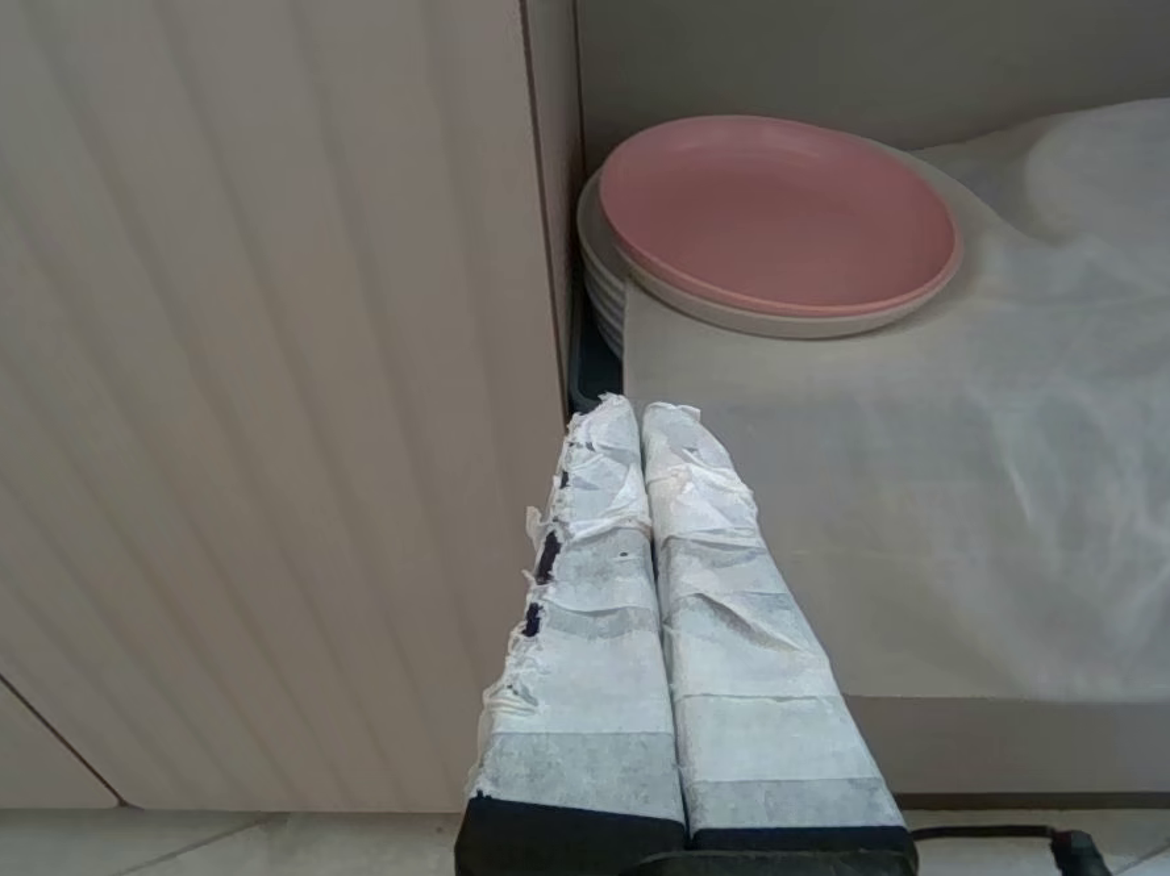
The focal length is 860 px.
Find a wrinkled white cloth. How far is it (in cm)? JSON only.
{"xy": [1077, 471], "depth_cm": 41.8}
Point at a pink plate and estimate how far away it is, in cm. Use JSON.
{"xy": [773, 215], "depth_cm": 49.6}
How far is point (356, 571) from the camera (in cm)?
45.6
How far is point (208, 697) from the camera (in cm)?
55.2
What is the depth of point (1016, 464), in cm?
41.6
